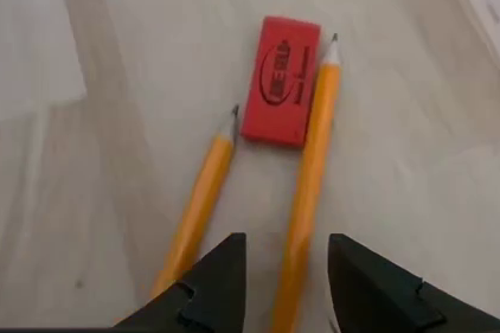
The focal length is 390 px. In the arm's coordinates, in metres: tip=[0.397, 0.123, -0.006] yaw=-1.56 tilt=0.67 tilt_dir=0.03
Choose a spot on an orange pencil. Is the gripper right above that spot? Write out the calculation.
Orange pencil: pixel (327, 79)
Going straight down, the gripper lands at: (293, 247)
Offset right in the image ≈ 0.013 m
Offset up in the image ≈ 0.052 m
Image right, in the arm's axes = (cos(yaw), sin(yaw)) = (cos(-1.56), sin(-1.56)) = (0.011, -1.000)
Image up, in the arm's axes = (-sin(yaw), cos(yaw)) = (1.000, 0.011)
Move = offset right × image right + offset up × image up = 0.013 × (0.011, -1.000) + 0.052 × (1.000, 0.011) = (0.052, -0.012) m
New position = tip + move = (0.397, 0.123) + (0.052, -0.012) = (0.449, 0.111) m
Length of the move = √(0.052² + (-0.012)²) = 0.053 m
Lined up (within 0.02 m)? 0.053 ≥ 0.02, so no
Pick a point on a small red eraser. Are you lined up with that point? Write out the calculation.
Small red eraser: pixel (277, 108)
Going straight down, the gripper lands at: (293, 247)
Offset right in the image ≈ -0.004 m
Offset up in the image ≈ 0.041 m
Image right, in the arm's axes = (cos(yaw), sin(yaw)) = (cos(-1.56), sin(-1.56)) = (0.011, -1.000)
Image up, in the arm's axes = (-sin(yaw), cos(yaw)) = (1.000, 0.011)
Move = offset right × image right + offset up × image up = -0.004 × (0.011, -1.000) + 0.041 × (1.000, 0.011) = (0.041, 0.004) m
New position = tip + move = (0.397, 0.123) + (0.041, 0.004) = (0.438, 0.127) m
Length of the move = √(0.041² + 0.004²) = 0.041 m
Lined up (within 0.02 m)? 0.041 ≥ 0.02, so no
